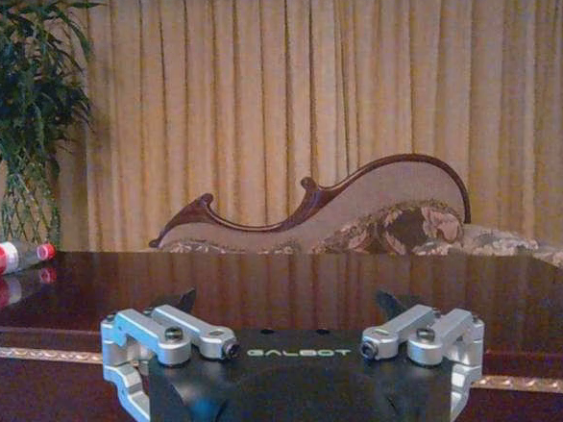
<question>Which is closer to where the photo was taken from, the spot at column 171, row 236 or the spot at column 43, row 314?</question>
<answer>the spot at column 43, row 314</answer>
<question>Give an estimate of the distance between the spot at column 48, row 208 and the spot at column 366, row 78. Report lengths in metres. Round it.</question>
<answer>2.2 m</answer>
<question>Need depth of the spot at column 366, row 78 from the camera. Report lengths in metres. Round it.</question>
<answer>2.4 m</answer>
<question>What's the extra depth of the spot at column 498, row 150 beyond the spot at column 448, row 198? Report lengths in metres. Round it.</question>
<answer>0.5 m</answer>
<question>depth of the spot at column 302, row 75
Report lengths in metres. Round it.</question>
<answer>2.4 m</answer>
